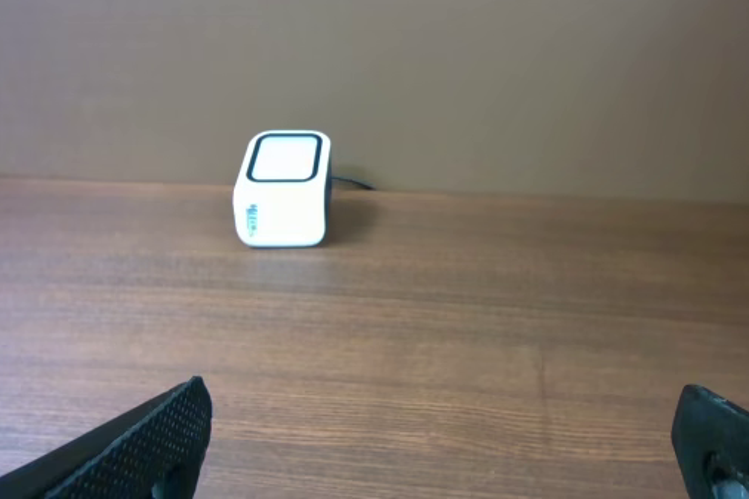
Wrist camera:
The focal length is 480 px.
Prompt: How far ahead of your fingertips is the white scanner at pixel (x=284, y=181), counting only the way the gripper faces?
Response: 38.9 cm

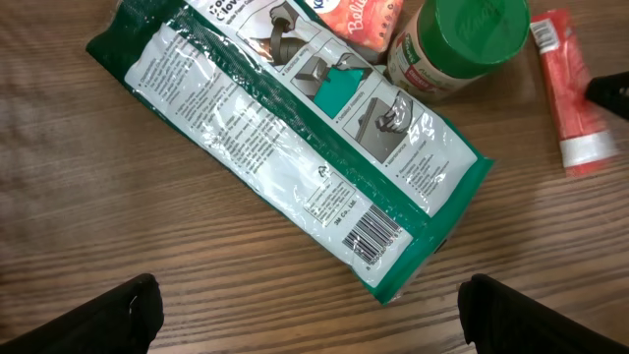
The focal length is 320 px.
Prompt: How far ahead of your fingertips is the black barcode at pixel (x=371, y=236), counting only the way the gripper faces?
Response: 11.8 cm

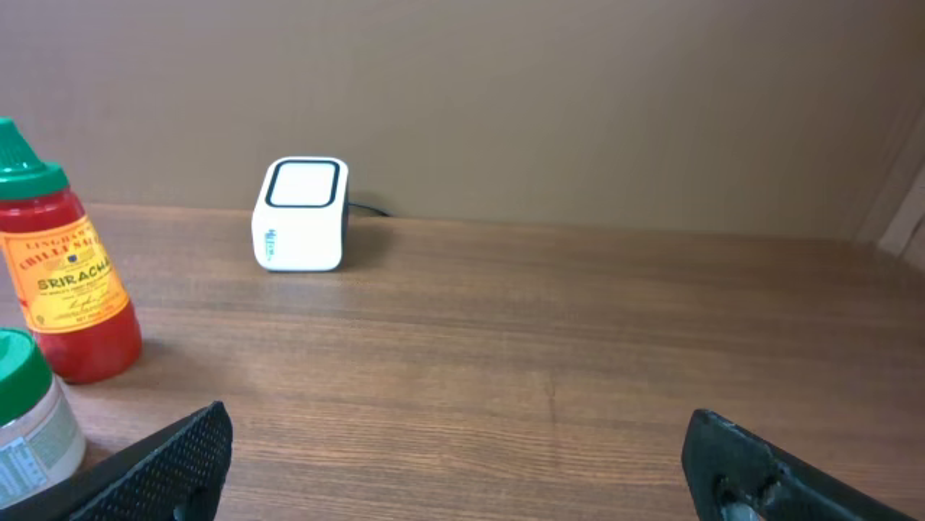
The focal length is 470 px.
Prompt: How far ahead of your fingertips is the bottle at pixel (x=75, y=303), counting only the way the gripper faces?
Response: 19.6 cm

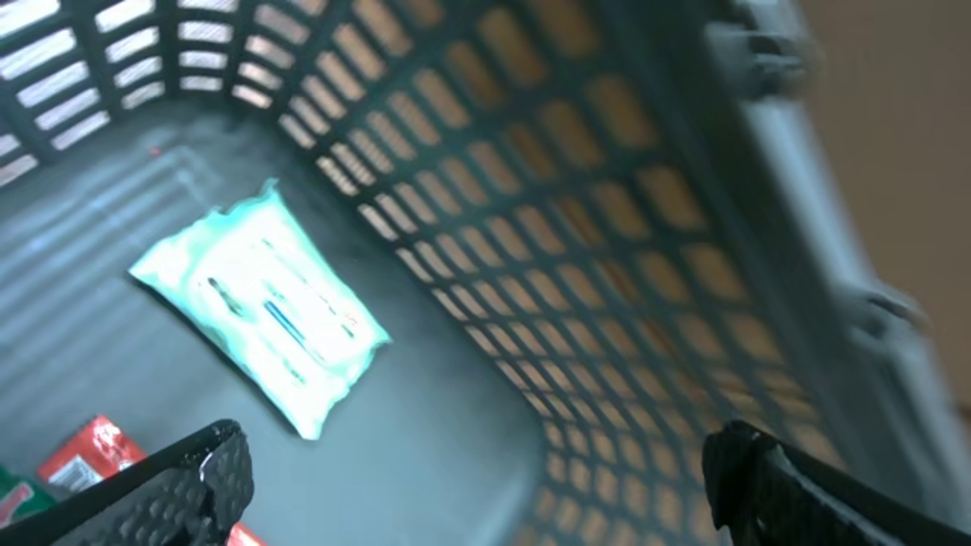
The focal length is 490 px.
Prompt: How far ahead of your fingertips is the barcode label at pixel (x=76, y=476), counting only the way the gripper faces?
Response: 9.1 cm

